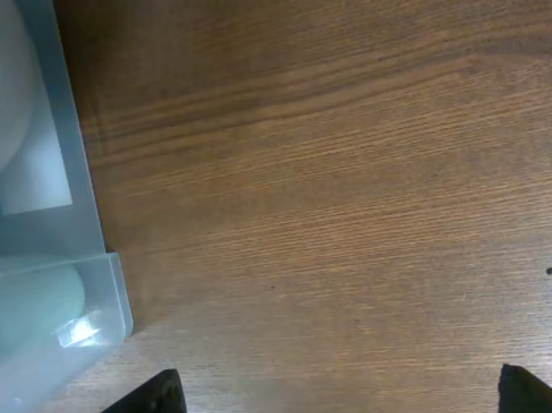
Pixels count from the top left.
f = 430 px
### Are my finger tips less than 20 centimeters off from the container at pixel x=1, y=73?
No.

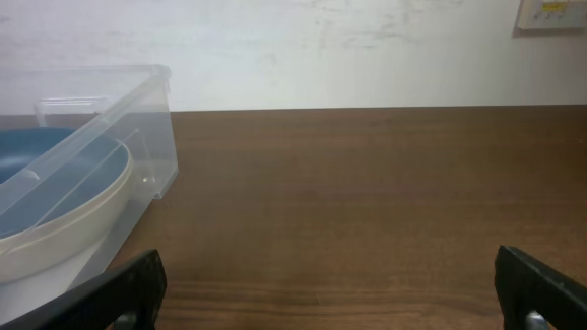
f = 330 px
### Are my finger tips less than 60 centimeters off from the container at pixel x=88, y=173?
Yes.

